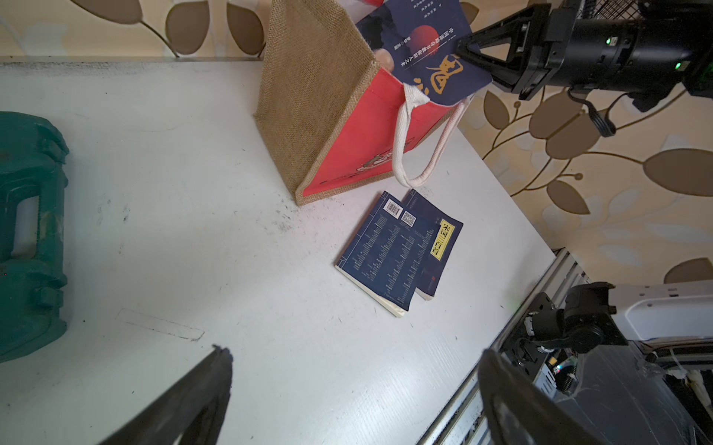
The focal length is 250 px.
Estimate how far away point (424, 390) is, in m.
0.364
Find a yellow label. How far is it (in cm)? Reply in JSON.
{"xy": [446, 227], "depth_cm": 50.9}
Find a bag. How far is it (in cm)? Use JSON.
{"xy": [340, 119], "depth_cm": 29.5}
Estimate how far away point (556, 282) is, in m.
0.593
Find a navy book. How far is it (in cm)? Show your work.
Location: (384, 254)
Edges: (357, 231), (421, 273)
Size in pixels = √((421 - 357)² + (273 - 231)²) = 77 px
Physical size ≈ 13.0 cm
Distance from the camera = focal length · physical size / size in pixels = 250 · 13.0 / 77 = 42.2 cm
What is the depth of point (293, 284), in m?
0.361
